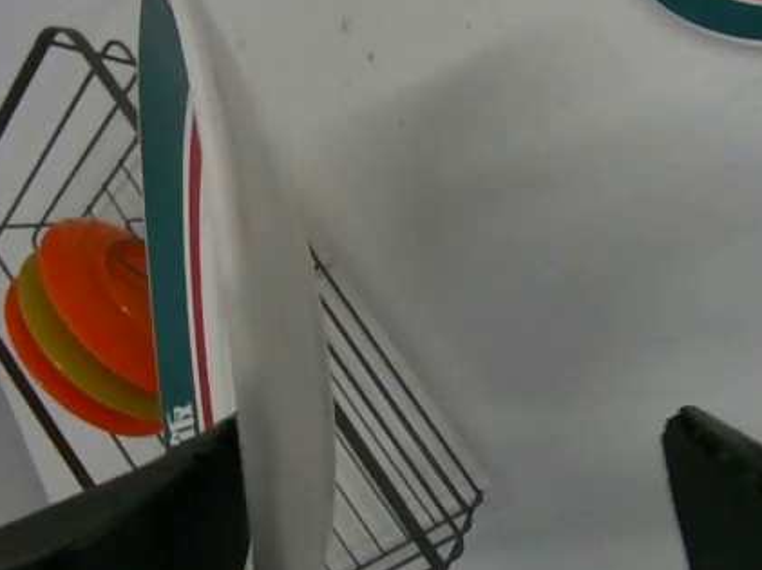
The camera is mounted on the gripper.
Which way do you shift the gripper sideways to widen the gap between it and the orange plate located at (91, 259)? -> Right
Image-frame direction for moving the rack located at (409, 489) into line with the gripper: left or right? -> Right
Imagine someone sliding the yellow plate located at (55, 339) over to the rack located at (409, 489). Right or left, in the image? -> Right
Will moving the gripper forward by 10 inches overshoot the yellow plate located at (55, 339) at the fingertips? Answer yes or no. -> Yes
To get the orange plate located at (91, 259) onto the rack located at (409, 489), is the required image direction down or up? -> Down
Does forward motion of 13 inches put the gripper's fingertips on the near side of the point level with the rack located at (409, 489)? Answer yes or no. -> No
Regarding the picture, is the rack located at (409, 489) down or up from the yellow plate located at (55, 339)? -> Down
